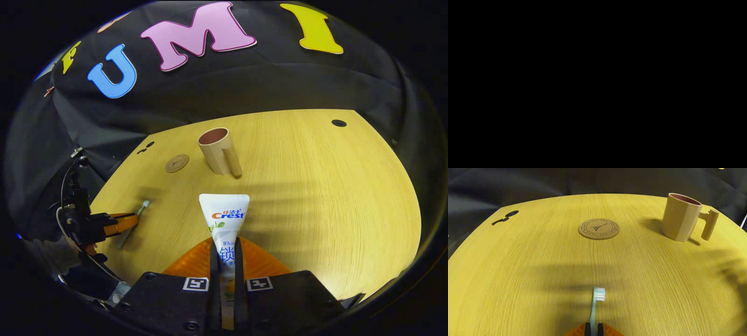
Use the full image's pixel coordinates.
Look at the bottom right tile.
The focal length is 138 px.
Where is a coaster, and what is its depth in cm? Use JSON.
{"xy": [599, 228], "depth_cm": 30.5}
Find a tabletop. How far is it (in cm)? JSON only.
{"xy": [514, 280], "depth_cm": 20.3}
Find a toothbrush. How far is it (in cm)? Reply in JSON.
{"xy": [596, 294], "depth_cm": 17.8}
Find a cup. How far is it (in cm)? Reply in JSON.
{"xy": [681, 223], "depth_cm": 22.9}
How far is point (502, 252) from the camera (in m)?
0.257
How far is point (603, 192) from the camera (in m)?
0.481
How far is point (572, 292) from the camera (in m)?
0.189
